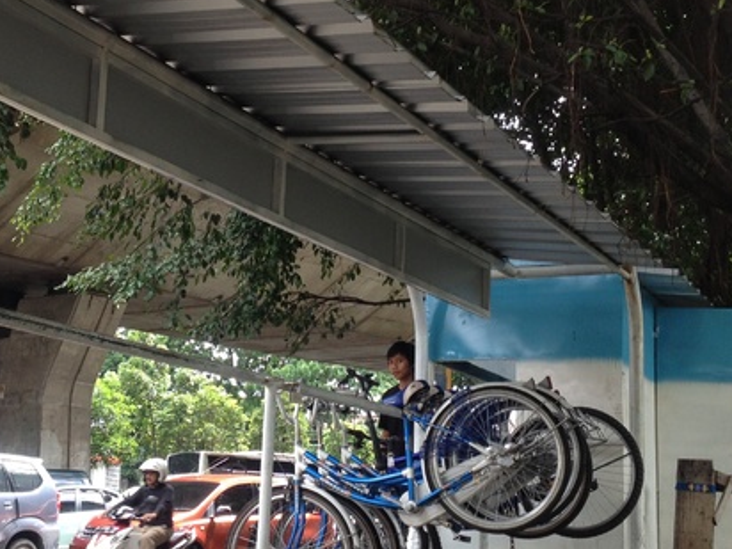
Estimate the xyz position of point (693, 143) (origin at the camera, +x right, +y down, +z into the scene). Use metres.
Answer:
(2.33, -0.94, 9.95)

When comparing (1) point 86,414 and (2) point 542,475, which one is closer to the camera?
(2) point 542,475

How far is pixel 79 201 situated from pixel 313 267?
443 cm

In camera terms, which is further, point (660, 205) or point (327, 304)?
point (327, 304)

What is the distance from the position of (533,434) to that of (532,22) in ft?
11.6

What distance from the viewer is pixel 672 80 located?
32.8ft

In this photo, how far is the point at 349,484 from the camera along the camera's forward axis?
811 centimetres

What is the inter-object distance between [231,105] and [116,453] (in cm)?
4614

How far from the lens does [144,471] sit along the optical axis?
16.8 metres

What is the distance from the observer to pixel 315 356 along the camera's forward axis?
32.1 metres

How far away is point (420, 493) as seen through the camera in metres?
8.00

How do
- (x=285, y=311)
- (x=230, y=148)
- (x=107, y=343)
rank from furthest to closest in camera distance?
(x=285, y=311) → (x=230, y=148) → (x=107, y=343)

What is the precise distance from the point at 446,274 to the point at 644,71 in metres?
1.86

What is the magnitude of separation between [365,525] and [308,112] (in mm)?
2488

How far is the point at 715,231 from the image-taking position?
38.3 ft

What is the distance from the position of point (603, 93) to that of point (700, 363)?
95.9 inches

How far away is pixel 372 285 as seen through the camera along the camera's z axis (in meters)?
25.4

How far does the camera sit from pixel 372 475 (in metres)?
8.16

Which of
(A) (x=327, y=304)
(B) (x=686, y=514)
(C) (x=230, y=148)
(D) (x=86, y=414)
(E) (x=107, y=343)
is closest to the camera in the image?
(E) (x=107, y=343)

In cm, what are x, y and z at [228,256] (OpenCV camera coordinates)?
(-128, -17, 1284)

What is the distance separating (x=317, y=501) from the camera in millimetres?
7947

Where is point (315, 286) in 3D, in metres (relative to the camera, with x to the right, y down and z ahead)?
(-0.94, 0.23, 25.56)

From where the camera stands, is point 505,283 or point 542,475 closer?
point 542,475
